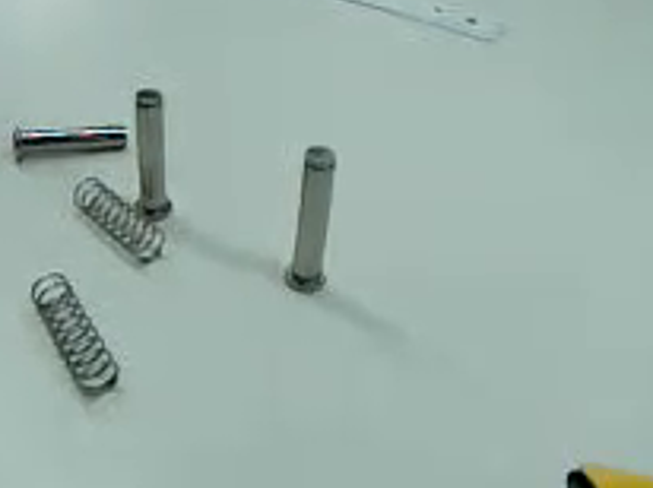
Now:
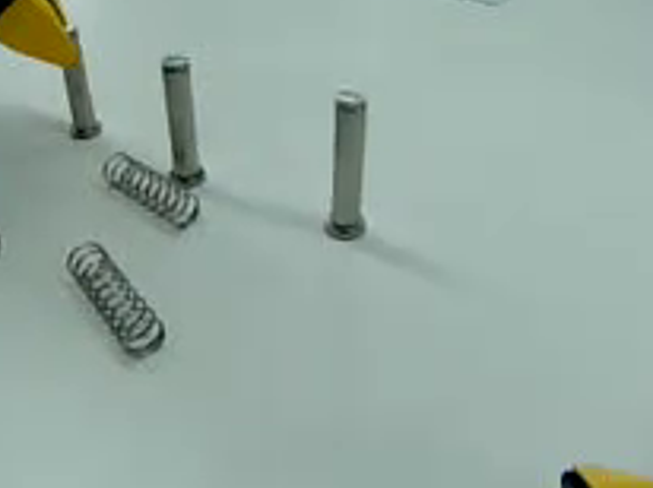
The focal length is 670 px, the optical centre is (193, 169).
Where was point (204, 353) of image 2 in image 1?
[162, 394]
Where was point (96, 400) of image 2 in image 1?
[42, 438]
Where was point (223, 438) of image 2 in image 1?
out of view
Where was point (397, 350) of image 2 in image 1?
[343, 413]
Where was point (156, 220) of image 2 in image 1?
[122, 251]
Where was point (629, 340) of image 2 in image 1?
[577, 421]
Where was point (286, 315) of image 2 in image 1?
[237, 367]
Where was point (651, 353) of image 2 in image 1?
[598, 436]
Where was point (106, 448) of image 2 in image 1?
out of view
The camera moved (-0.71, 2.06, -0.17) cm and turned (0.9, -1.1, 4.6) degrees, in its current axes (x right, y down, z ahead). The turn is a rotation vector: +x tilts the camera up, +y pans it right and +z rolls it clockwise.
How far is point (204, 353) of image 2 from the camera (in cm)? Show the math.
Match in image 1: (162, 394)
Lens distortion: too large to triangulate
Depth ~ 21.9 cm
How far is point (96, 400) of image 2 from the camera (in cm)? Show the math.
Match in image 1: (42, 438)
Lens distortion: too large to triangulate
Depth ~ 20.4 cm
